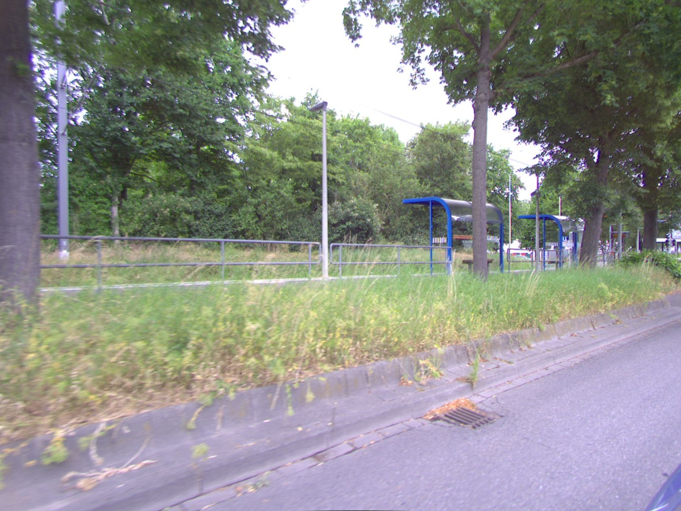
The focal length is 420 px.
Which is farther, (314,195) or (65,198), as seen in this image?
(314,195)

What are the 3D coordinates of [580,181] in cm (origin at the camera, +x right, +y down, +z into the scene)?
(799, -237, 1373)

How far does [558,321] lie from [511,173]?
34245mm

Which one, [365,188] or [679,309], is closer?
[679,309]

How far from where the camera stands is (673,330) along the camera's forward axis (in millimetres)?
8180

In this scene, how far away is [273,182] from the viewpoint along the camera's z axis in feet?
73.0

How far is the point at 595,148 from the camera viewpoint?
47.0 ft

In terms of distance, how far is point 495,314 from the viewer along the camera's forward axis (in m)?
6.20

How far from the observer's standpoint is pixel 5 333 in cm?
440

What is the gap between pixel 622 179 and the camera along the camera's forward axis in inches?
652

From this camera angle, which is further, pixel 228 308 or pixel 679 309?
pixel 679 309

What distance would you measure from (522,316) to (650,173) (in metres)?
15.9

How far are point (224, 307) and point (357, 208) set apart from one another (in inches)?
840

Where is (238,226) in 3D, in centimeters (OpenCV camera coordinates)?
(-530, -144, 2222)

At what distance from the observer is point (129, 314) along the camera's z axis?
4042 mm

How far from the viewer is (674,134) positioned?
13775mm

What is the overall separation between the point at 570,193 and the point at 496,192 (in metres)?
28.8

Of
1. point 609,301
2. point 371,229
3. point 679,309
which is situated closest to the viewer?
point 609,301

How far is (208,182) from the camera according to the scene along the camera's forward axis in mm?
21242

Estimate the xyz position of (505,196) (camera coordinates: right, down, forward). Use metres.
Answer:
(16.65, -5.74, 41.94)

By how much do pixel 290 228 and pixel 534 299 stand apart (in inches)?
730

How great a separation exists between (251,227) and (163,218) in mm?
4446

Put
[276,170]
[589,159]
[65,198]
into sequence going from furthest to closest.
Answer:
[276,170] → [65,198] → [589,159]
